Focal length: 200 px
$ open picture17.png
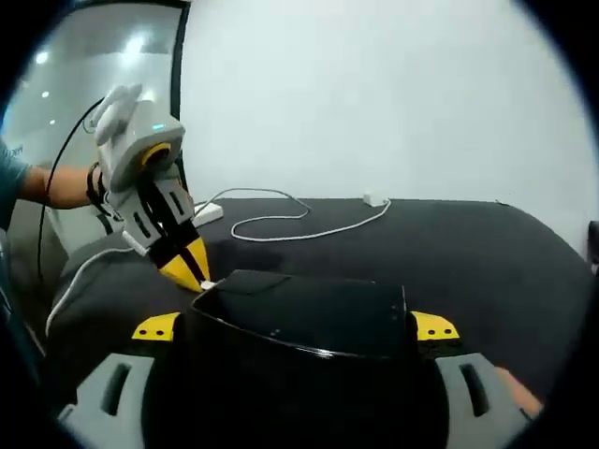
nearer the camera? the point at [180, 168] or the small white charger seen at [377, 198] the small white charger seen at [377, 198]
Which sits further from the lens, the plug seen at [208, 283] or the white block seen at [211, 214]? the white block
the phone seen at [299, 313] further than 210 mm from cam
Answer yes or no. no
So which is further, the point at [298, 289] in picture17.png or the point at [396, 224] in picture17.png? the point at [396, 224] in picture17.png
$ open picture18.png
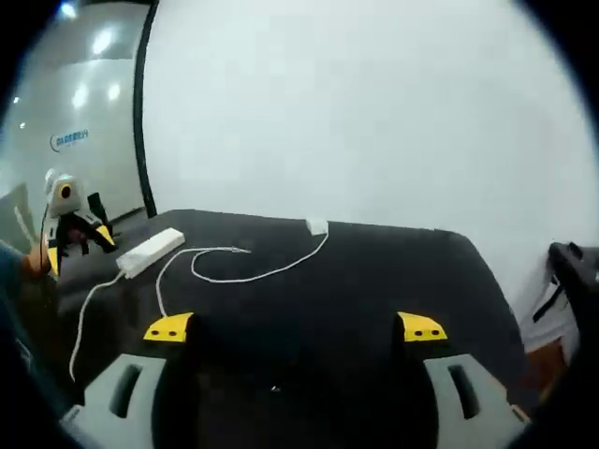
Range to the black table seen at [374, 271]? 341 mm
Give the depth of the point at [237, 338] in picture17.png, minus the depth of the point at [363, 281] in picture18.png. -209 mm
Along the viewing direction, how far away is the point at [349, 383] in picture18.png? 158 mm
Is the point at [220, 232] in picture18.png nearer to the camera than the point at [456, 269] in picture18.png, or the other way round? the point at [456, 269] in picture18.png
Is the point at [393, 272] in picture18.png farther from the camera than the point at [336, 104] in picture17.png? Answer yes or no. no
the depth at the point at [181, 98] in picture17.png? 799 mm
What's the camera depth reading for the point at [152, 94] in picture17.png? 676 mm
